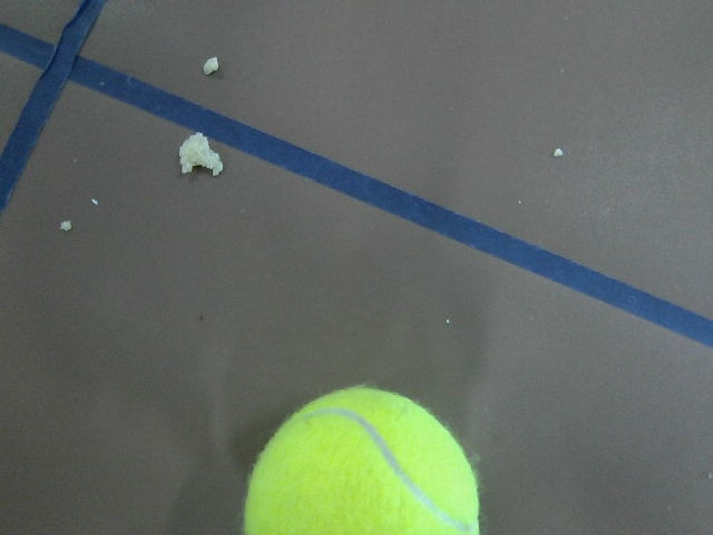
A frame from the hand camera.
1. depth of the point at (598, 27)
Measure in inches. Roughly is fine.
8 in
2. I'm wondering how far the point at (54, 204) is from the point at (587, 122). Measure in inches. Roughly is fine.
8 in
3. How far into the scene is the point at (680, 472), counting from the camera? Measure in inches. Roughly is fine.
8 in
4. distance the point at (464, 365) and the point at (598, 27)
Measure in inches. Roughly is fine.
6 in
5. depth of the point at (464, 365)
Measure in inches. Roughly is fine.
8 in
